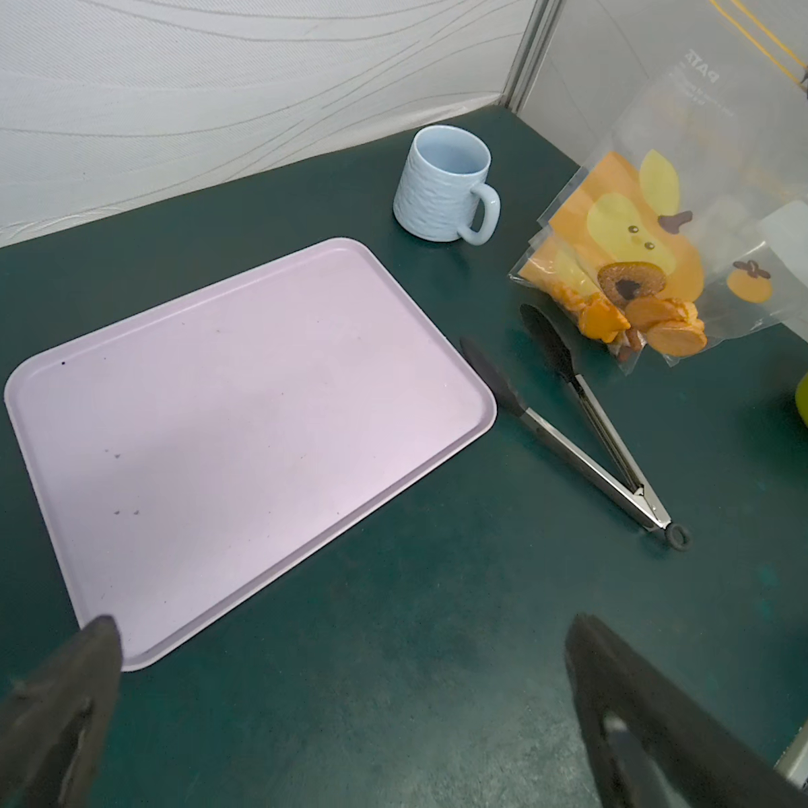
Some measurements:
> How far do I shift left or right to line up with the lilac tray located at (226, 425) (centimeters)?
10.3 cm to the left
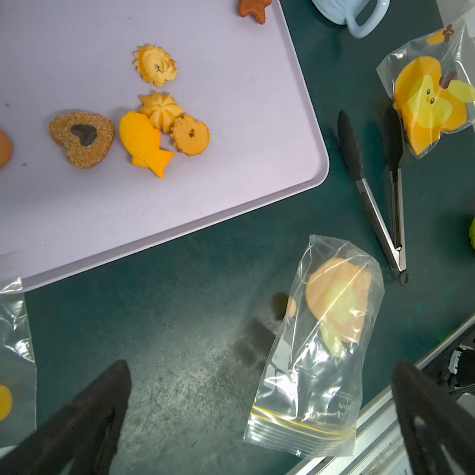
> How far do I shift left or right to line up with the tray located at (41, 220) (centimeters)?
19.2 cm to the left
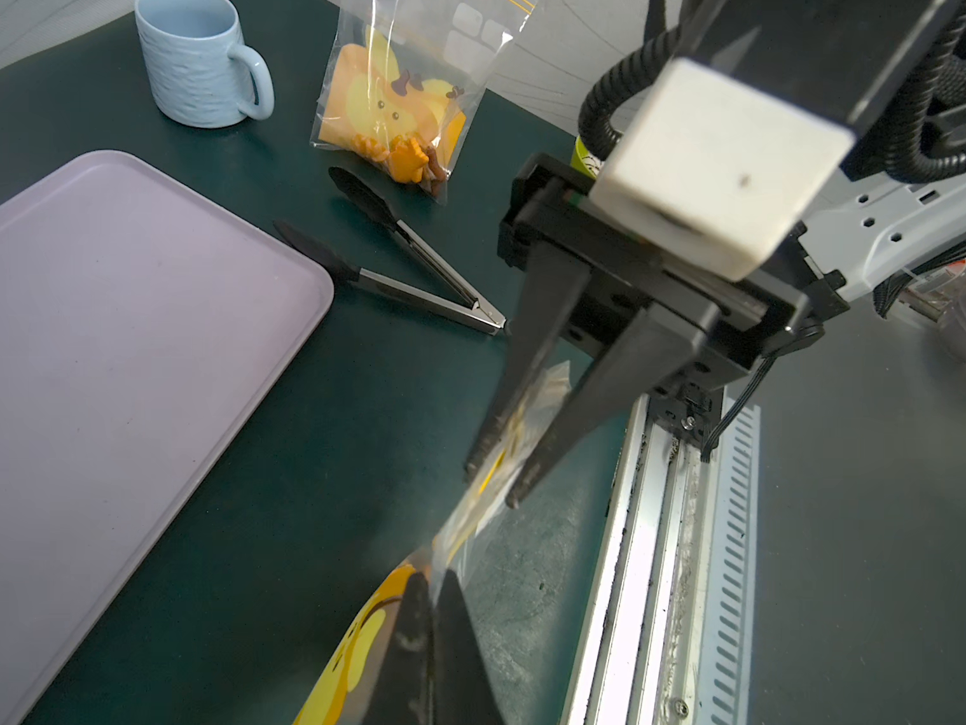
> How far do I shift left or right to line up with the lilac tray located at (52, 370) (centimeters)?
27.8 cm to the left
